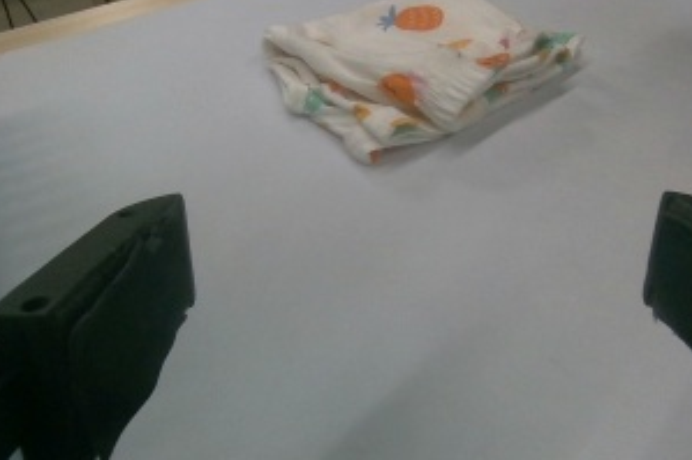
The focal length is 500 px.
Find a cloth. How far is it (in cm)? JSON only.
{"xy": [396, 70], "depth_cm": 25.0}
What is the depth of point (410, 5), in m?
0.337
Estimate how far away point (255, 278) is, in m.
0.191
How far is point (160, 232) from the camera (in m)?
0.082
